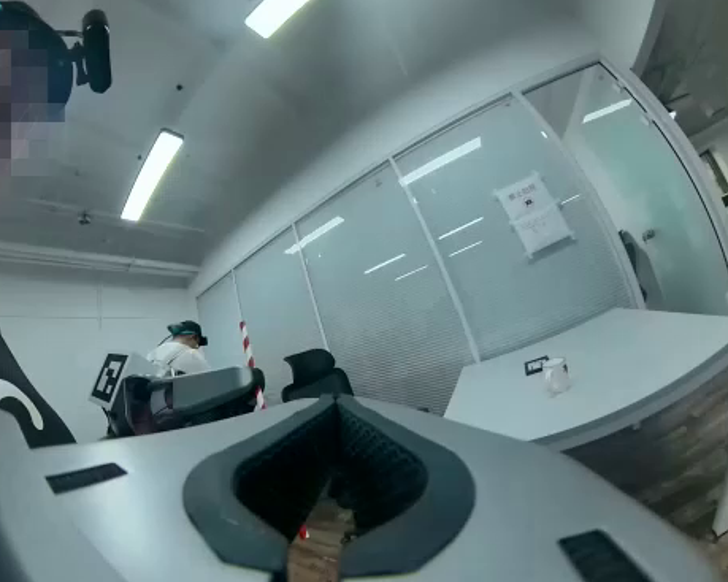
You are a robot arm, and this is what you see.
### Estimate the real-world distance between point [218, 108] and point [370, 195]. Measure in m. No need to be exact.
roughly 1.86 m

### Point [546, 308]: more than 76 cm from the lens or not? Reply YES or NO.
YES

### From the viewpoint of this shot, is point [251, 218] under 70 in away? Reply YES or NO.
NO

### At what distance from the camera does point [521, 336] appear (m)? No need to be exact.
roughly 1.38 m

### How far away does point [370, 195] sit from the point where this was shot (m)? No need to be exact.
roughly 1.86 m

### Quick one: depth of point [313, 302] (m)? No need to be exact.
roughly 2.05 m

